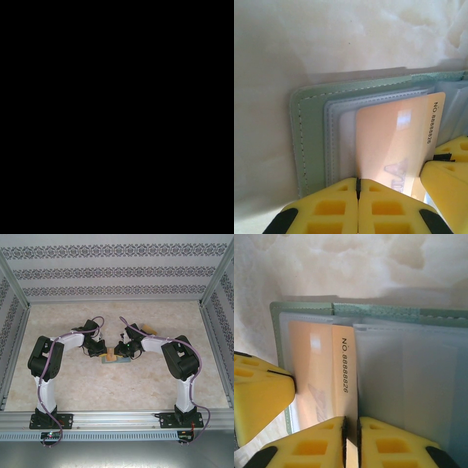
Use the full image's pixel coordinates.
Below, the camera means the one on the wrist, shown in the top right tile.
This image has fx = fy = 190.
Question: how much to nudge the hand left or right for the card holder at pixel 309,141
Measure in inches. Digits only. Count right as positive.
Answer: -0.8

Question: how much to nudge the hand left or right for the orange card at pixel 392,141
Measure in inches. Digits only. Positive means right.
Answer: +0.6

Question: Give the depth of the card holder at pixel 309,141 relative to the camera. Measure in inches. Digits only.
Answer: 3.0

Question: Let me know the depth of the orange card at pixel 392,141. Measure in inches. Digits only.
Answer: 3.7

